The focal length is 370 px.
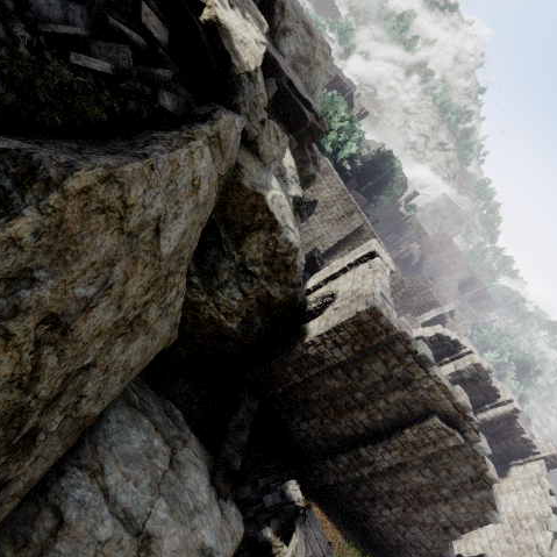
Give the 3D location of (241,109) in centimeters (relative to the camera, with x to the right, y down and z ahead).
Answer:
(-116, -519, 1140)

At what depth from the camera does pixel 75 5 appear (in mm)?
6161

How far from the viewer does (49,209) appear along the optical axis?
4.18m

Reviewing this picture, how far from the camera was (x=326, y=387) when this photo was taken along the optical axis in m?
14.4

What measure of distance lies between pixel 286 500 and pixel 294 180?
12.2 metres

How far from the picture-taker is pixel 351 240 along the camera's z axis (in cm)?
3483

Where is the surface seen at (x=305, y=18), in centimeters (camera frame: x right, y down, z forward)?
(126, -1258, 1812)

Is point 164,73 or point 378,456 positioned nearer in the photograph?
point 164,73

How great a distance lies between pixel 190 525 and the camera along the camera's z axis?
893 centimetres

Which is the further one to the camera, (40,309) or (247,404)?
(247,404)

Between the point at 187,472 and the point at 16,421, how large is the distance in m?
5.85

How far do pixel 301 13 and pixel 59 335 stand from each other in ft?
63.4

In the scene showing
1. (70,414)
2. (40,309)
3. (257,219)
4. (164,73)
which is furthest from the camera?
(257,219)

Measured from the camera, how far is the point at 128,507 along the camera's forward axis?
26.6 feet

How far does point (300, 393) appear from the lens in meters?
14.8

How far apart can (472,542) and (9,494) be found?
27.0m

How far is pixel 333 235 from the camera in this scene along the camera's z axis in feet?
116

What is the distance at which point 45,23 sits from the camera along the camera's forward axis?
5.72 meters

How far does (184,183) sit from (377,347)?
920 cm

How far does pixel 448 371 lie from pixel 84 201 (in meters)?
23.0

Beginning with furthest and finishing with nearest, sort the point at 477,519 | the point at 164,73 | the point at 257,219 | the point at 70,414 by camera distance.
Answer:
1. the point at 477,519
2. the point at 257,219
3. the point at 164,73
4. the point at 70,414

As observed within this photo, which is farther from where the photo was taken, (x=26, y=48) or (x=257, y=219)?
(x=257, y=219)

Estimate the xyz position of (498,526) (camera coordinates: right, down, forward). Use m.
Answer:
(13.21, 14.96, 23.42)
